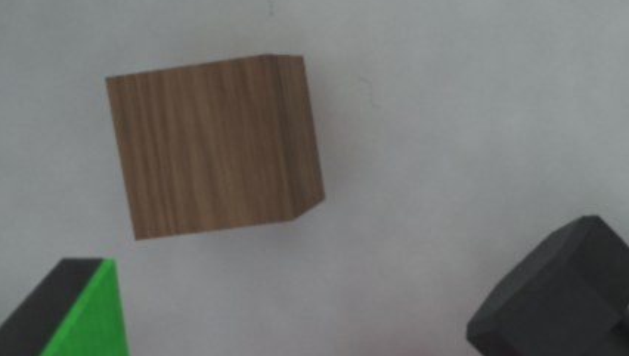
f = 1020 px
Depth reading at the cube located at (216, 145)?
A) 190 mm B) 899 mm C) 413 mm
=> A)
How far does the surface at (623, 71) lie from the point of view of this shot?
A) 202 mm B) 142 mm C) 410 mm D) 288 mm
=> A)
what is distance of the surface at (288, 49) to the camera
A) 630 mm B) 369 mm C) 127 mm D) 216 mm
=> D)
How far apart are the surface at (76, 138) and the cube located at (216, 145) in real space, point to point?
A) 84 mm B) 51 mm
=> B)
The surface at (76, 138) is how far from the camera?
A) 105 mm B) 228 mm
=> B)
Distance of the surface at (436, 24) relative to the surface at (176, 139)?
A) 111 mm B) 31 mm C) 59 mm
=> C)
